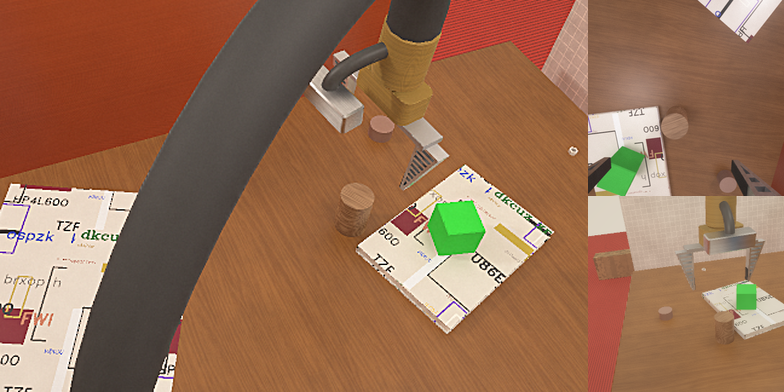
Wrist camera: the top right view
Q1. which of the cap at (726, 181) and the cylinder at (675, 123) does the camera see from farther away
A. the cylinder
B. the cap
A1. B

Q2. which of the spot at (728, 34) and the block at (621, 171) does the camera see from farther away
A. the block at (621, 171)
B. the spot at (728, 34)
A2. B

Q3. which of the spot at (681, 150) and the spot at (638, 164) does the camera see from farther away
A. the spot at (681, 150)
B. the spot at (638, 164)
A3. A

Q4. which of the spot at (683, 133) and the spot at (705, 47) does the camera see from farther away
A. the spot at (683, 133)
B. the spot at (705, 47)
A4. B

Q5. how far apart the cap at (726, 181) and the cylinder at (675, 123)
A. 0.088 metres
B. 0.150 metres
A5. B

Q6. How far is the book at (636, 138) from where the picture was taken?
A. 0.195 metres
B. 0.317 metres
C. 0.515 metres
D. 0.120 metres
A6. A

